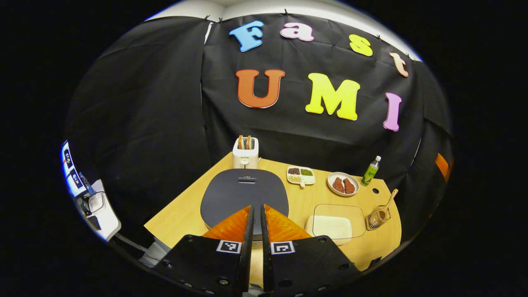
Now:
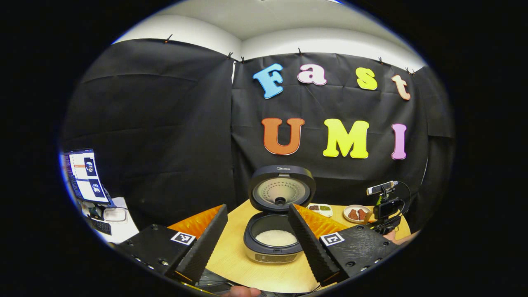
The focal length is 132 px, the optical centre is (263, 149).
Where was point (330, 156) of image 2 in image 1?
[314, 112]
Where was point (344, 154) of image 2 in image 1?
[329, 112]
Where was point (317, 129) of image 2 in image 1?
[299, 82]
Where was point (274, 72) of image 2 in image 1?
[254, 28]
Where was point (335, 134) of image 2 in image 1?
[320, 89]
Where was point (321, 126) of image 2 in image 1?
[304, 79]
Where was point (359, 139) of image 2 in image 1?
[348, 98]
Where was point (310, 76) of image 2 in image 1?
[295, 32]
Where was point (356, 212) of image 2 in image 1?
[341, 181]
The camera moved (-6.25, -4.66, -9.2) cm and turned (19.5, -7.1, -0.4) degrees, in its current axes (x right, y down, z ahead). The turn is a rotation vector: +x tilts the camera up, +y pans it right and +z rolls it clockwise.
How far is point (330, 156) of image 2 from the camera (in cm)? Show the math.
Same point in image 1: (314, 112)
Lens distortion: too large to triangulate
Depth by eye ≈ 80.2 cm
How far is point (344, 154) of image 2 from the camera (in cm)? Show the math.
Same point in image 1: (329, 112)
Lens distortion: too large to triangulate
Depth by eye ≈ 76.3 cm
